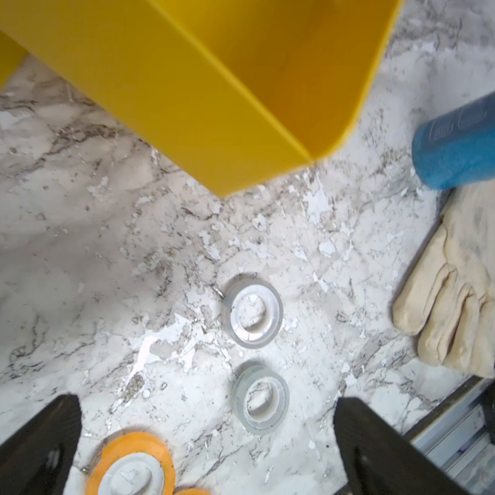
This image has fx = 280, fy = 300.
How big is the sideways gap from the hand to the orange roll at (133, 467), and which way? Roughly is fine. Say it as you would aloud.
five centimetres left
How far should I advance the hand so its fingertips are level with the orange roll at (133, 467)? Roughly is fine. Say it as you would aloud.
four centimetres
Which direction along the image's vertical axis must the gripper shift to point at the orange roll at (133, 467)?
down
